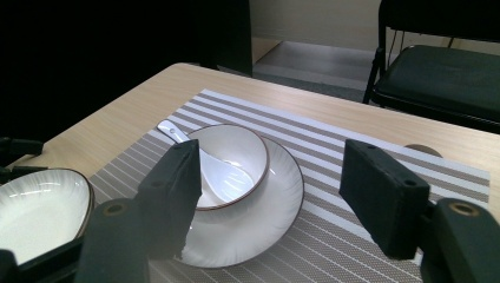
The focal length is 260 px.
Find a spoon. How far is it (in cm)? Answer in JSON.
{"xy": [230, 182], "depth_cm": 28.2}
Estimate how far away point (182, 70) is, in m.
0.60
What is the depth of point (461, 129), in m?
0.35
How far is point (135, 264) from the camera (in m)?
0.05
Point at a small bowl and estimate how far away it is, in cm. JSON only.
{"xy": [230, 142], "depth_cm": 30.5}
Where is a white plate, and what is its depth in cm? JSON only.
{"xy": [224, 242], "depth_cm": 26.6}
